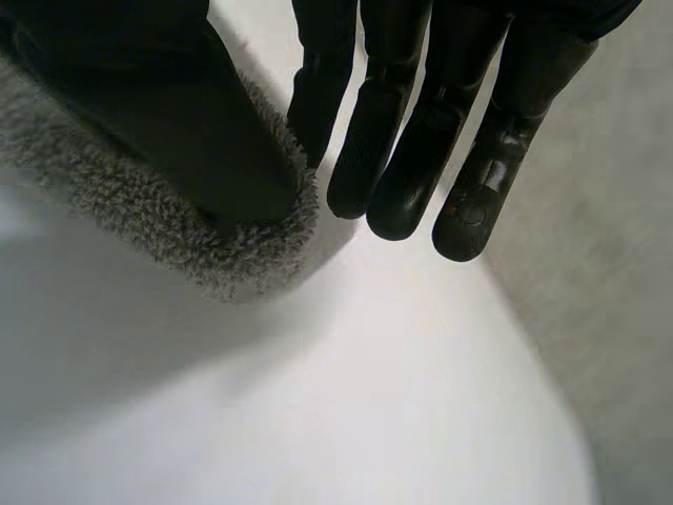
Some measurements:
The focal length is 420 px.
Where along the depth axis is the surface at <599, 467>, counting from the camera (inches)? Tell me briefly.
Maybe 25.5 inches.
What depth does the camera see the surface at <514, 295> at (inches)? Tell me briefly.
26.3 inches.
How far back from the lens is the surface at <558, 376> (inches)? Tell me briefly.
About 25.2 inches from the camera.
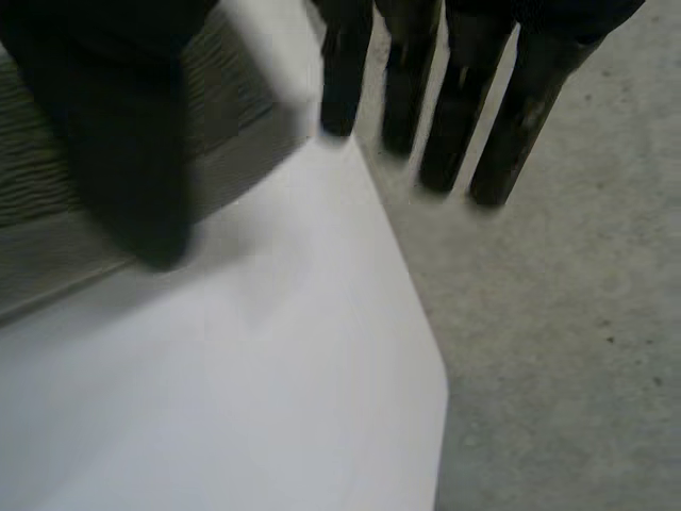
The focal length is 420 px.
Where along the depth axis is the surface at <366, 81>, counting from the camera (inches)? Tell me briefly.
Maybe 21.4 inches.
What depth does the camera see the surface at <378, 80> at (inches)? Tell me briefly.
21.2 inches.
